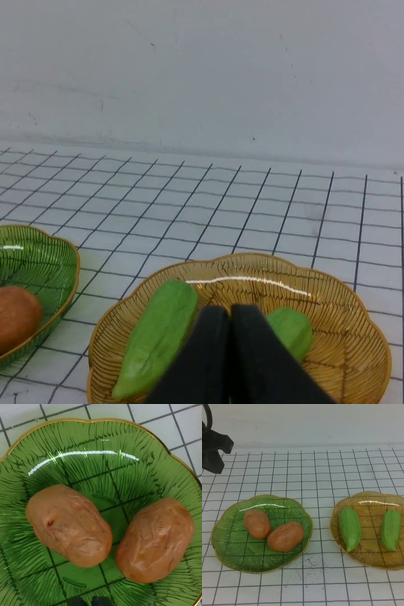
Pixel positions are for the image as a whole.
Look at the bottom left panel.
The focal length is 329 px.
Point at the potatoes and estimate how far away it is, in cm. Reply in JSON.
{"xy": [69, 524], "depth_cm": 30.2}
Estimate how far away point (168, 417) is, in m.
0.387
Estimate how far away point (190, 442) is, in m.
0.389
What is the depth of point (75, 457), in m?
0.358
